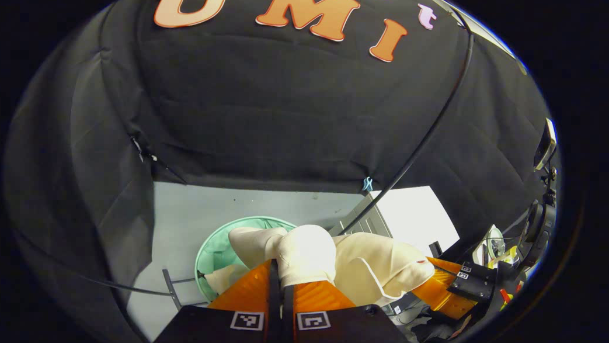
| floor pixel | x=235, y=205 |
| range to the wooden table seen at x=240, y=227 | Not found |
